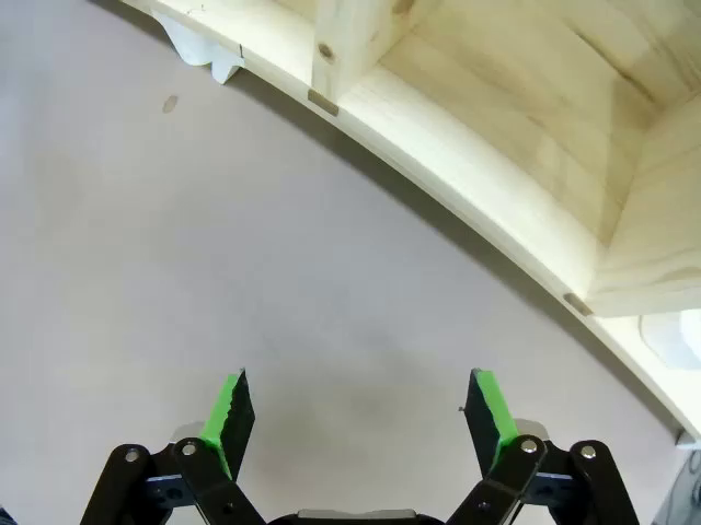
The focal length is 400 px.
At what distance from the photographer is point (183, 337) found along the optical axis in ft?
0.78

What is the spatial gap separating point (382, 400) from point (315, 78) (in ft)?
0.65

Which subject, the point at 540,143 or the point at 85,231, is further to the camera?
the point at 85,231

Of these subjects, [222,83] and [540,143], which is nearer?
[540,143]

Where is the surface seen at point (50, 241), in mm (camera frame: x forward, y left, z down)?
(234, 222, -23)

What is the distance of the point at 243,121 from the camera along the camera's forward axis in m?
0.27

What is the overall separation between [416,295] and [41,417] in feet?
0.95

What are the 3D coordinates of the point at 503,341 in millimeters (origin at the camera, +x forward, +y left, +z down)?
(266, -108, 50)

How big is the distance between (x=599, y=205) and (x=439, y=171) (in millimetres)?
110

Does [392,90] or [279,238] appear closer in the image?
[392,90]

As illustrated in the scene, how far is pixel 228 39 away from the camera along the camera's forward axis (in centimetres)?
20.4

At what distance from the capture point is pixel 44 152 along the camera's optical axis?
24.2 centimetres

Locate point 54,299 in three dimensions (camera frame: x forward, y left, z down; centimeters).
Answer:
(22.9, 21.3, 2.0)

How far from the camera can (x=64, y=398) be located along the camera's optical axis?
8.62 inches

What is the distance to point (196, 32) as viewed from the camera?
21.5 cm

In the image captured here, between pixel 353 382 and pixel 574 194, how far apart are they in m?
0.18

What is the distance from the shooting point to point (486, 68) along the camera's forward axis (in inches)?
8.61

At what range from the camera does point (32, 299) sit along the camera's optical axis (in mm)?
226

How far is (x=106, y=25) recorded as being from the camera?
26.4 cm

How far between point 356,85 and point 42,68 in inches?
12.03
